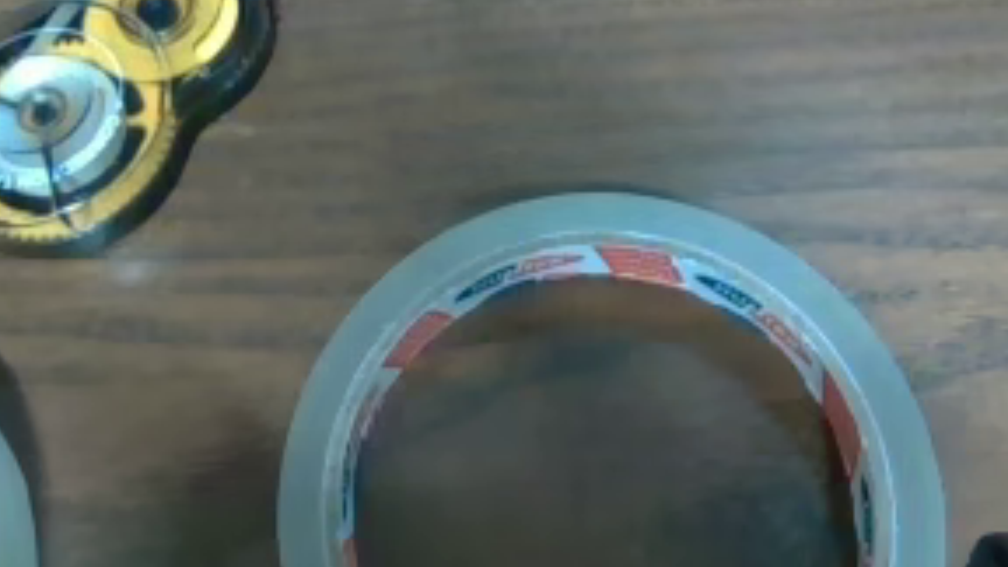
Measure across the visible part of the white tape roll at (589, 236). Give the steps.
Physical span ≈ 9.3 cm
Opposite edges: (281, 507), (943, 507)
Span in pixels = 943 - 281 = 662 px
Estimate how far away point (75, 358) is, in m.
0.194
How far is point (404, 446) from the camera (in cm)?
18.0
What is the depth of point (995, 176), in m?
0.188
